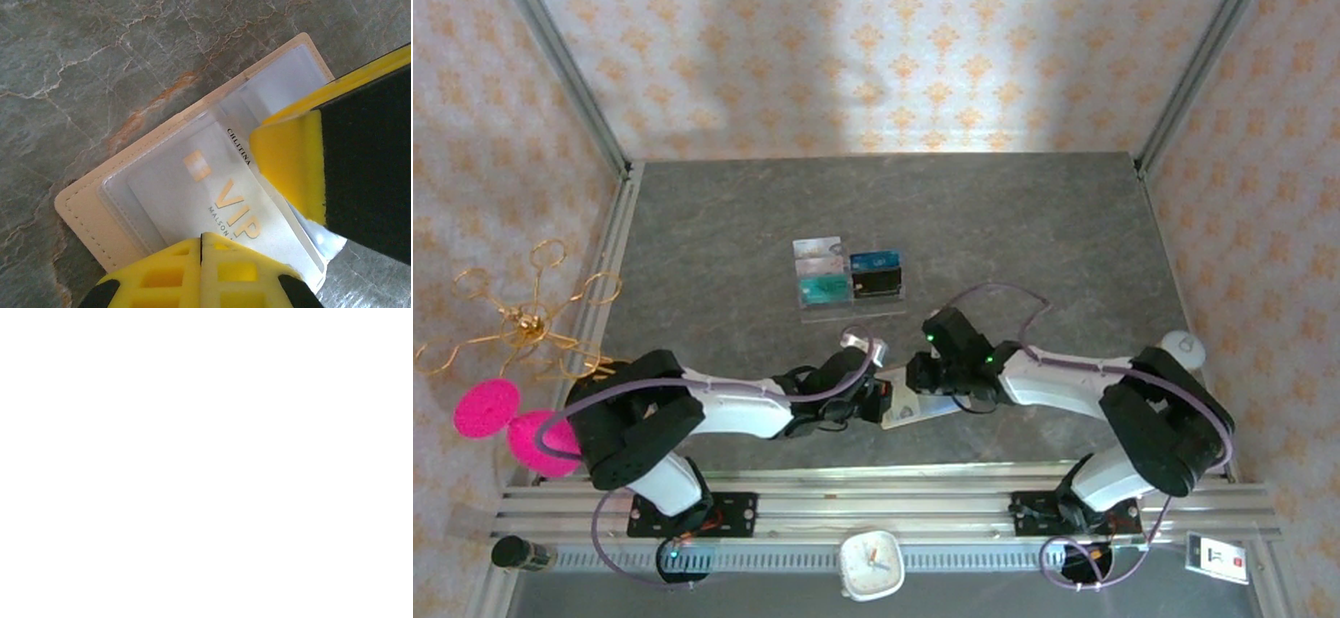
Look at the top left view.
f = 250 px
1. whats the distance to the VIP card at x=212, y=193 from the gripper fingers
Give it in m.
0.022 m
